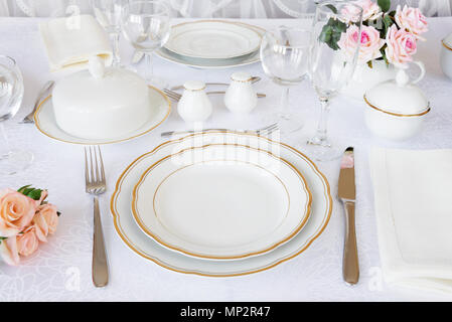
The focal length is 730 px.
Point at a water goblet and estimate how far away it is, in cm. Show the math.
Pixel: (286, 66)
Endpoints: (285, 27), (288, 133)
Apparent span = sqrt((288 - 285)^2 + (133 - 27)^2) = 106 px
Physical span: about 14.2 cm
Depth = focal length * physical span / apparent span = 730 * 14.2 / 106 = 97.8 cm
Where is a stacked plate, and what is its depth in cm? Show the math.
Pixel: (221, 204)
Endpoints: (111, 208), (330, 200)
Apparent span = sqrt((330 - 111)^2 + (208 - 200)^2) = 219 px
Physical span: about 25.9 cm
Depth = focal length * physical span / apparent span = 730 * 25.9 / 219 = 86.3 cm
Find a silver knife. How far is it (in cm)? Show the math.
Pixel: (349, 216)
Endpoints: (347, 148), (351, 284)
Apparent span = sqrt((351 - 347)^2 + (284 - 148)^2) = 136 px
Physical span: about 16.1 cm
Depth = focal length * physical span / apparent span = 730 * 16.1 / 136 = 86.4 cm
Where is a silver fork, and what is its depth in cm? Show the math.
Pixel: (96, 190)
Endpoints: (93, 147), (101, 286)
Apparent span = sqrt((101 - 93)^2 + (286 - 147)^2) = 139 px
Physical span: about 16.9 cm
Depth = focal length * physical span / apparent span = 730 * 16.9 / 139 = 88.8 cm
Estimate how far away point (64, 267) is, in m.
0.789
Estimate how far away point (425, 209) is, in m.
0.853
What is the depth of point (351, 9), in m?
0.878
